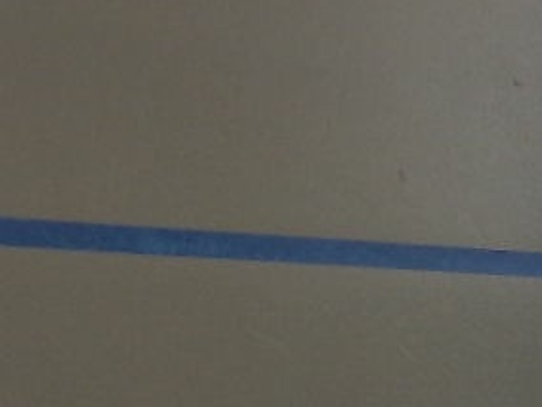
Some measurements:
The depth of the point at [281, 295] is twenty-eight centimetres.
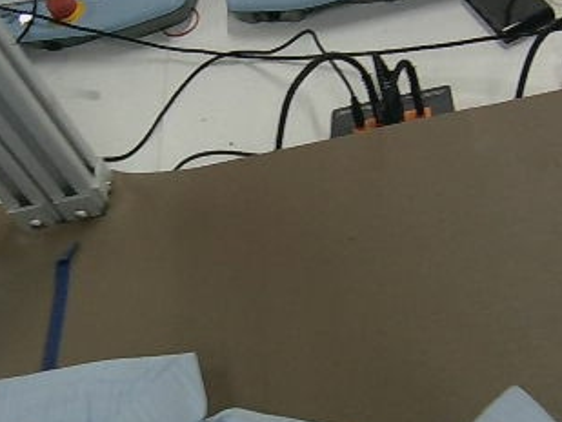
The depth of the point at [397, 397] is forty-one centimetres.
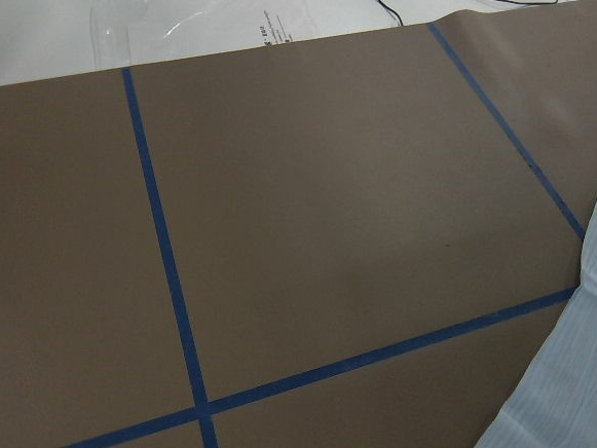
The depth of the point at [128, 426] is thirty-five centimetres.
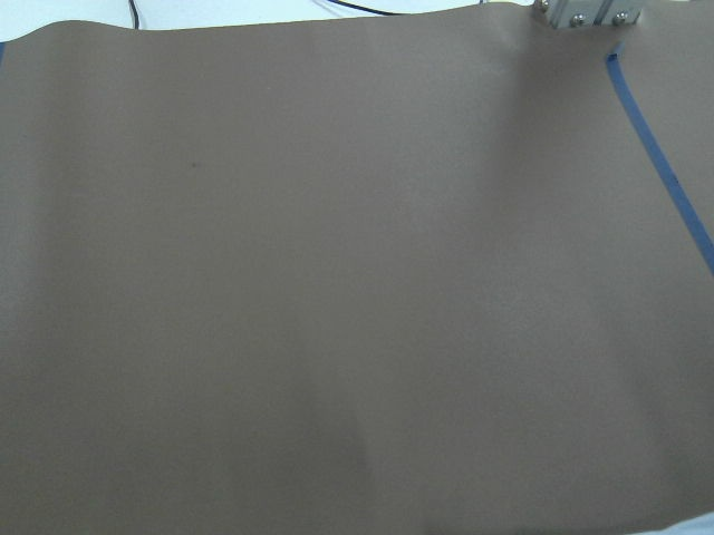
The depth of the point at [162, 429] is twenty-three centimetres.
